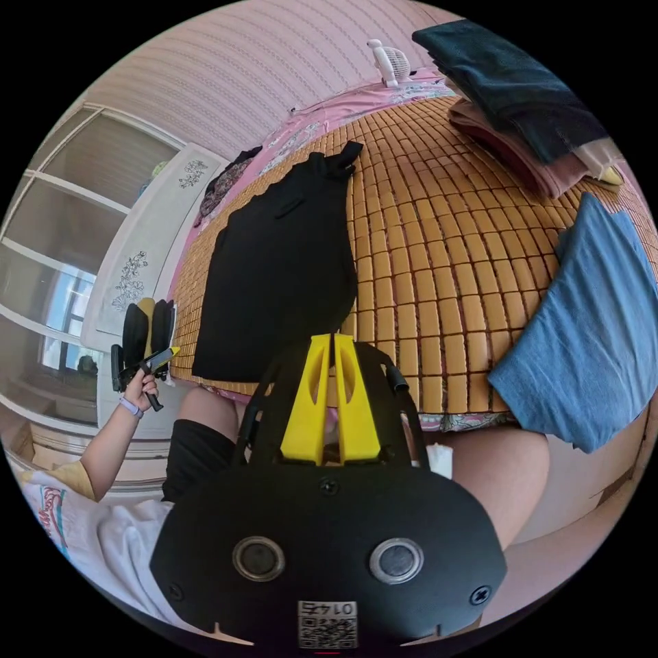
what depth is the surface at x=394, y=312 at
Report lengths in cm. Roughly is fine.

21 centimeters

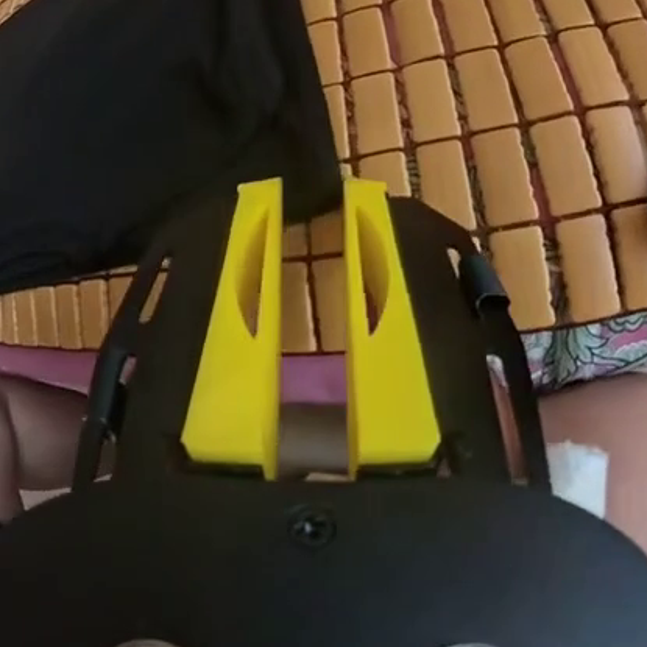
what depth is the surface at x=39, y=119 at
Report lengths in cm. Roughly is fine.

25 centimeters

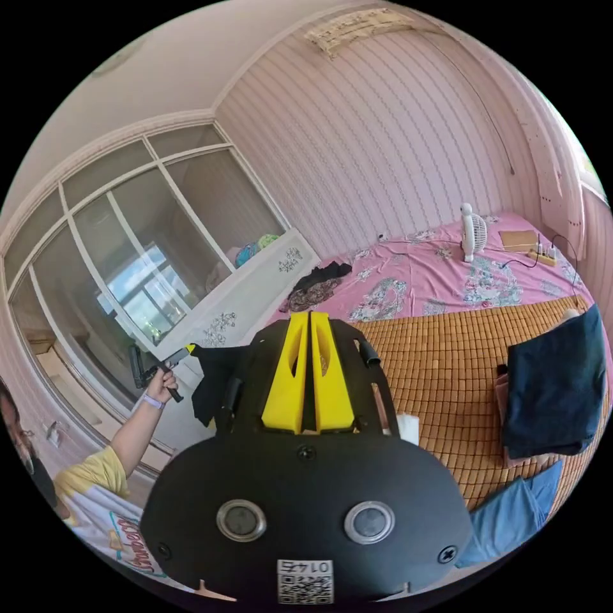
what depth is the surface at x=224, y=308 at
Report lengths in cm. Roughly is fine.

132 centimeters

